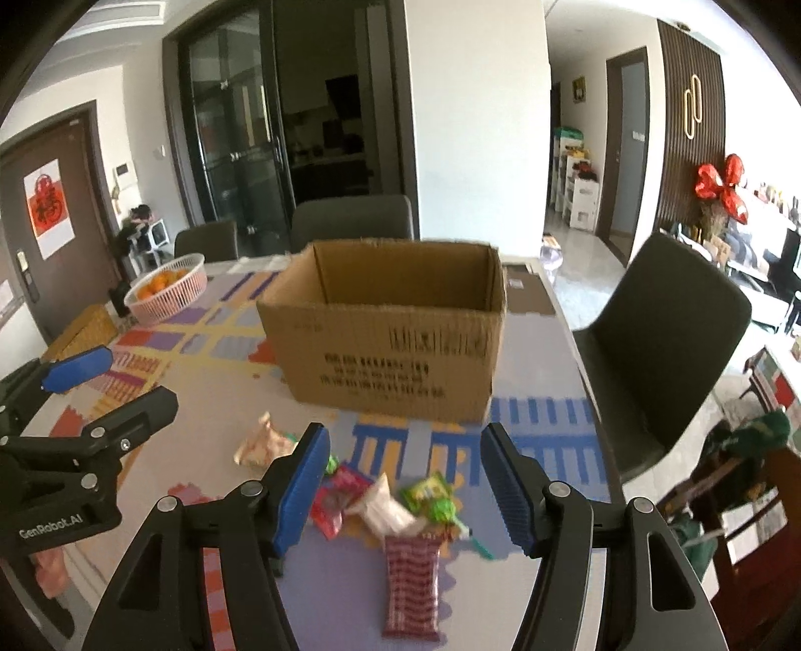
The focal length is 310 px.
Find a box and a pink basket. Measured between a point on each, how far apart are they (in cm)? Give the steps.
Box: at (382, 326), depth ≈ 25.5 cm
Pink basket: at (162, 306), depth ≈ 55.1 cm
Gap across the image ≈ 54.8 cm
Depth gap = 55.1 − 25.5 = 29.6 cm
Straight-line distance = √(gap across the image² + depth gap²) = √(54.8² + 29.6²) = 62.3 cm
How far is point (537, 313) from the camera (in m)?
0.483
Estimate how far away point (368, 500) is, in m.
0.232
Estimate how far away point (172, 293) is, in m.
0.554
